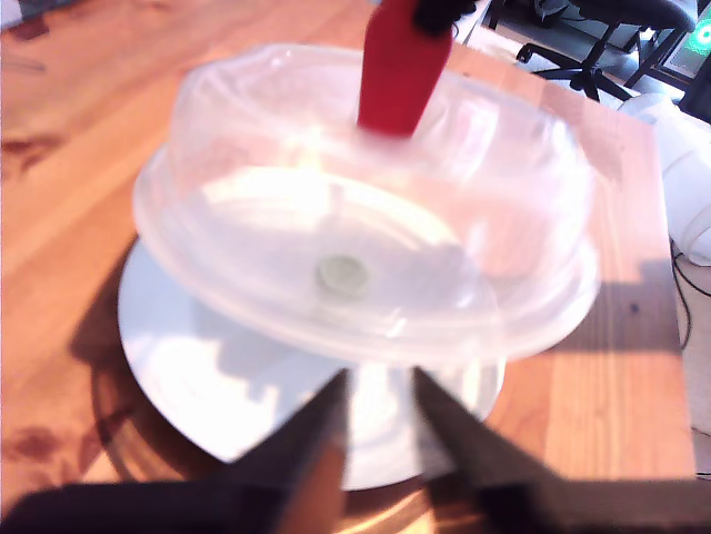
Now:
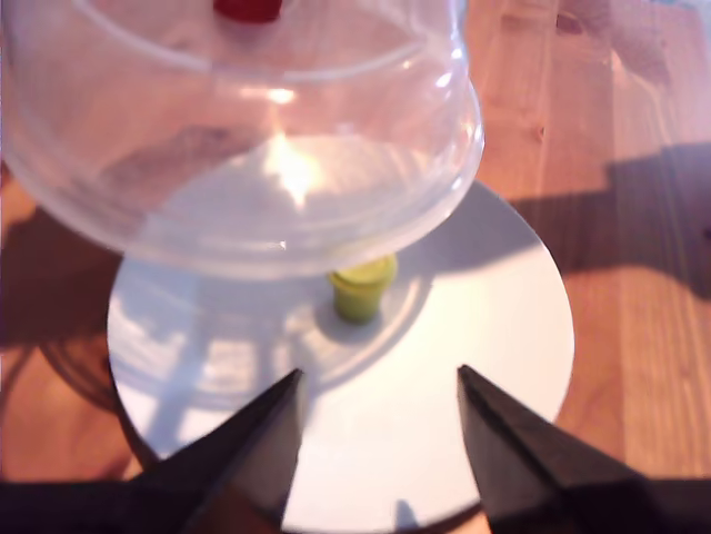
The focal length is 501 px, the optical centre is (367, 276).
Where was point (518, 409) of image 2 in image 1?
on the gripper
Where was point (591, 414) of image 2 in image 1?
[521, 432]
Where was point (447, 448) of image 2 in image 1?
[405, 436]
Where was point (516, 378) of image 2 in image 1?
[467, 391]
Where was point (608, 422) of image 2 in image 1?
[533, 440]
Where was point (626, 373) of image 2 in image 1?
[553, 404]
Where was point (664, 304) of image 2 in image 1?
[591, 356]
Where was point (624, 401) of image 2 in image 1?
[549, 426]
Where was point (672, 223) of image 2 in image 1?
[606, 294]
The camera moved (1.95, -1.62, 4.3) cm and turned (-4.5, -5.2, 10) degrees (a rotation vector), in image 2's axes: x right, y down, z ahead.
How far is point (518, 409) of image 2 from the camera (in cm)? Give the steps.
In image 1: it moves with the camera, so can't triangulate
Estimated depth ≈ 10.4 cm
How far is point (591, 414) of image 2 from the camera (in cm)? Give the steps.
In image 1: (521, 432)
Lens distortion: small
Without the rotation = (521, 432) rotated by (4.5, 5.2, -10) degrees = (591, 361)
Disparity in y = 361 − 414 = -53 px
Pixels from centre = 361 − 276 = 85 px
Depth = (focal length × move down − pixels from centre × move ahead) ÷ disparity = (501 × (-1.62) − 85 × 4.3) ÷ (-53) = (-811.62 − 365.5) ÷ (-53) = -1177.12 ÷ (-53) = 22.2 cm
